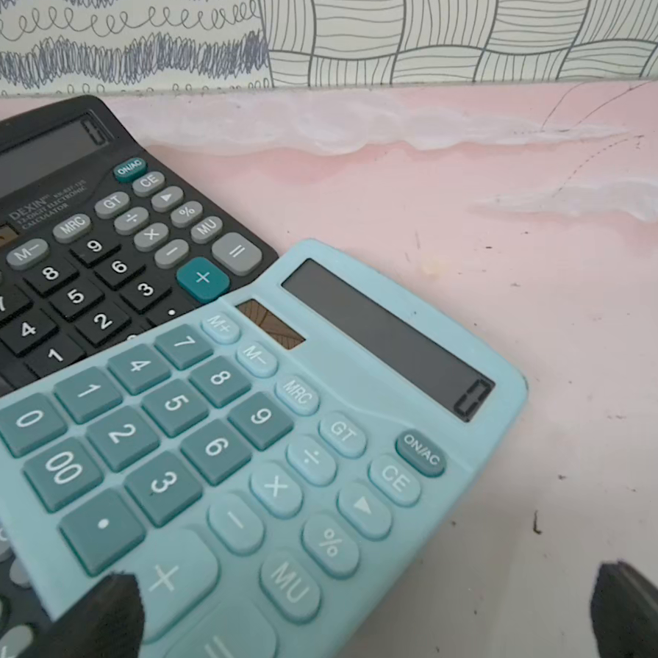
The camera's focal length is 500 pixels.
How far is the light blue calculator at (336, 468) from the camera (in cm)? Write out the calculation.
Physical size ~ 14.9 cm
Opposite edges: (52, 616), (519, 373)
Size in pixels = sqrt((519 - 52)**2 + (616 - 373)**2) = 526 px
Depth = focal length * physical size / size in pixels = 500 * 14.9 / 526 = 14.2 cm
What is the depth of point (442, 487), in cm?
15.5
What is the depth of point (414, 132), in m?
0.334
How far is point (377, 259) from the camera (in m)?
0.258
